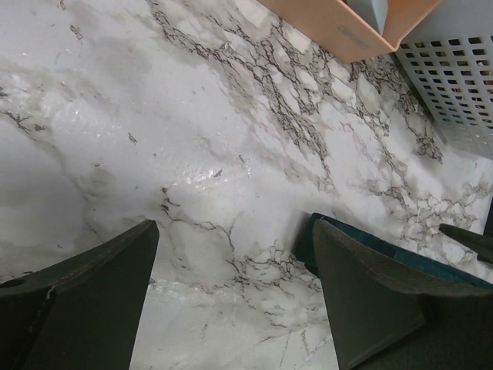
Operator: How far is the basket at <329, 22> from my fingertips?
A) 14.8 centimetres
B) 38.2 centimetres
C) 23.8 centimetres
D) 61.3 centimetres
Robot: A
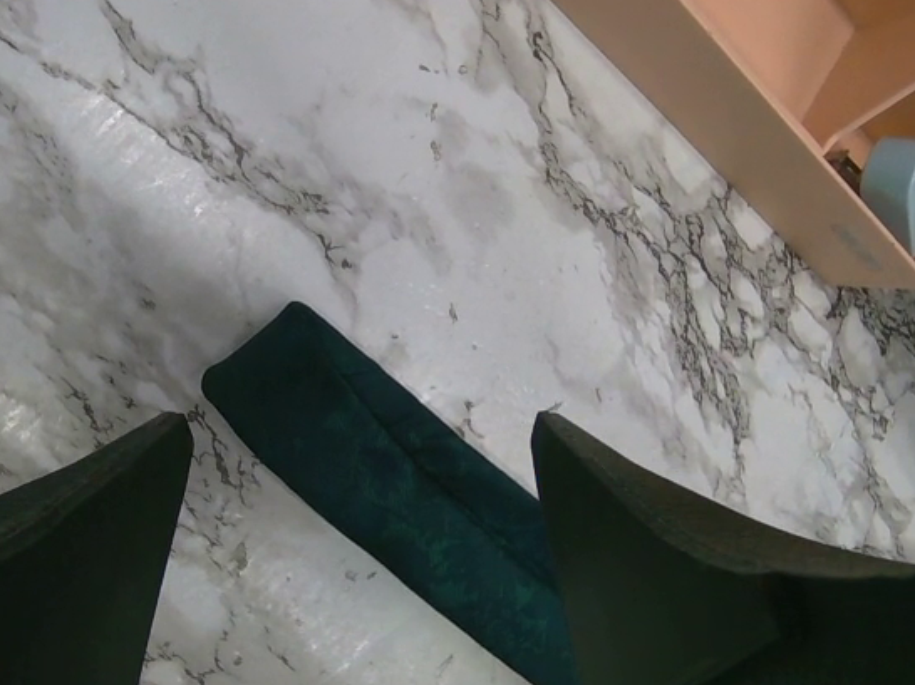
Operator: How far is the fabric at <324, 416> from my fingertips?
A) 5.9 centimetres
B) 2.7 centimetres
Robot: A
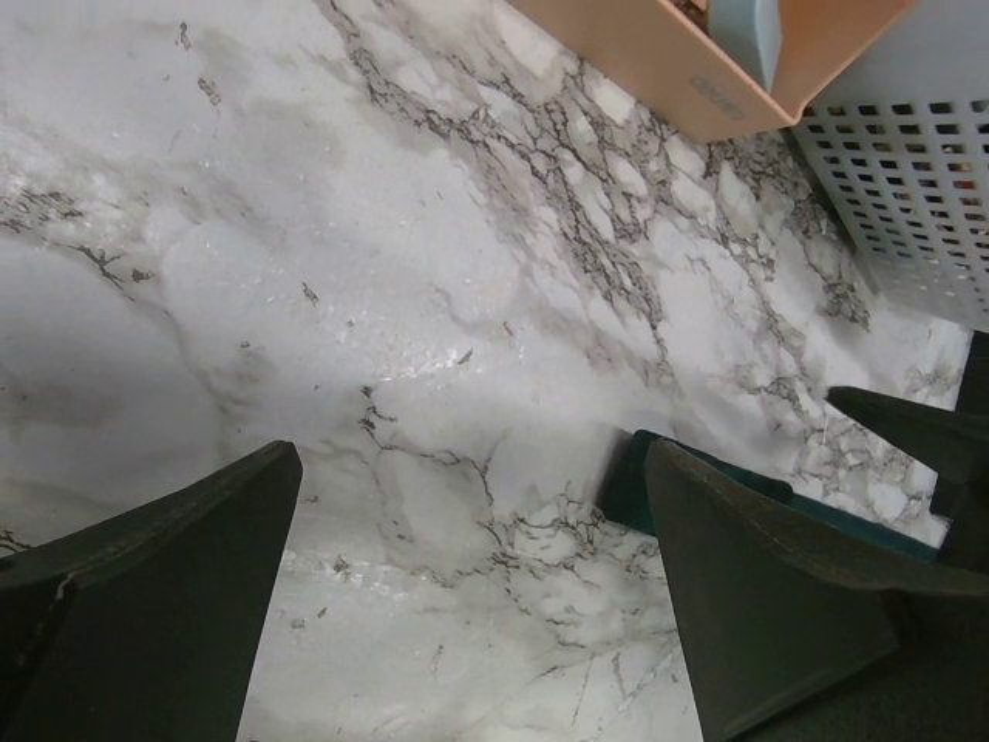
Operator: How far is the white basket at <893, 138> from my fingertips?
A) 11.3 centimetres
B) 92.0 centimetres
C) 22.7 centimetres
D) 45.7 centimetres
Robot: C
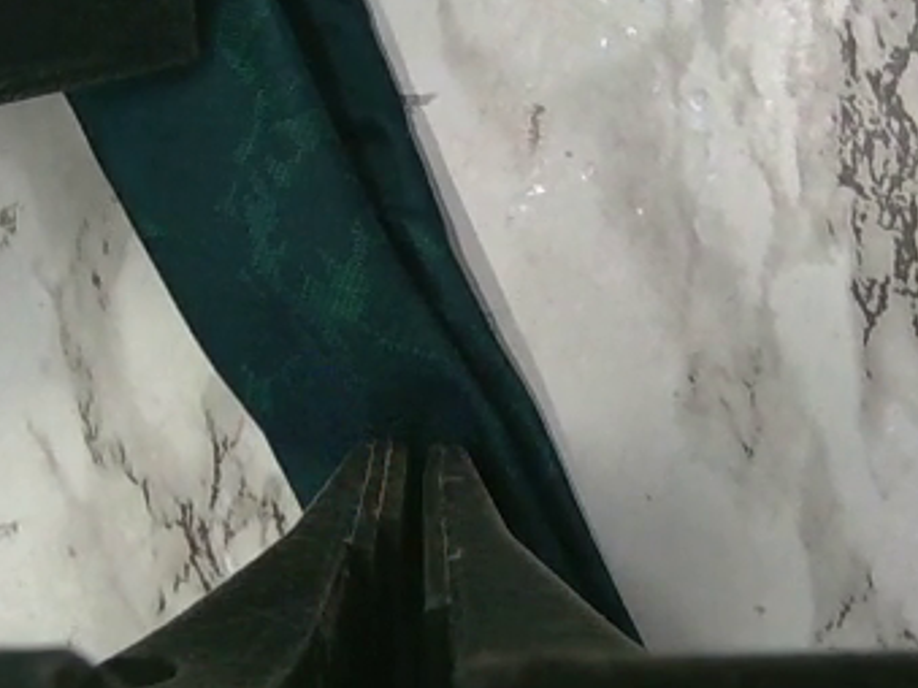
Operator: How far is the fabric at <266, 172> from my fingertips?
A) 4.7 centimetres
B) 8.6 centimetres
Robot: A
